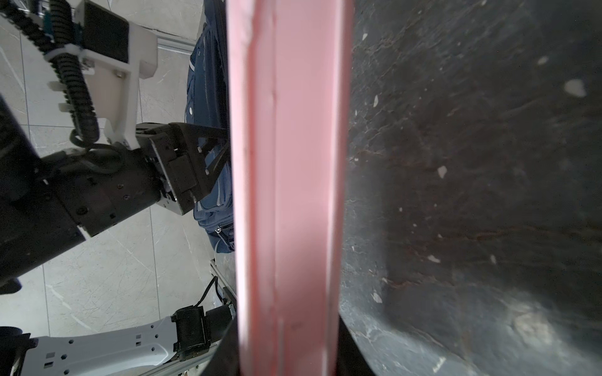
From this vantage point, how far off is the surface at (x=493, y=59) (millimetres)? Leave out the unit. 95
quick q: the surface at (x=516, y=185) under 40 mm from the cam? no
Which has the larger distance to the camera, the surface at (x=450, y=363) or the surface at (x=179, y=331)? surface at (x=179, y=331)
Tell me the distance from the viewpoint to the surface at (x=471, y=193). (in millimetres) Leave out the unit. 106
